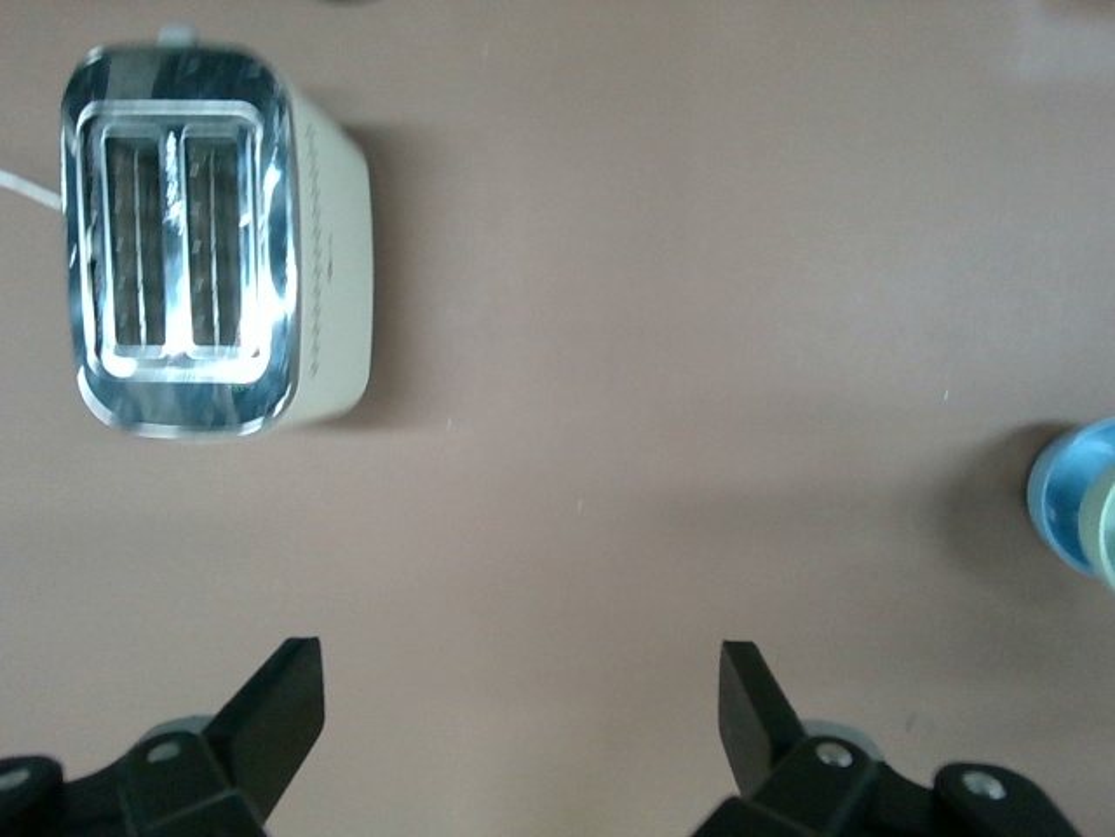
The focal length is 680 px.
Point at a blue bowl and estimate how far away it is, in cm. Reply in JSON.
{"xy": [1063, 475], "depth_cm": 53.7}
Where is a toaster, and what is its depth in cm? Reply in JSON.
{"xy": [218, 199], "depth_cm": 46.3}
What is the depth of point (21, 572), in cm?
64.2
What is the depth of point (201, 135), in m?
0.442
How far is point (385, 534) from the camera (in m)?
0.626
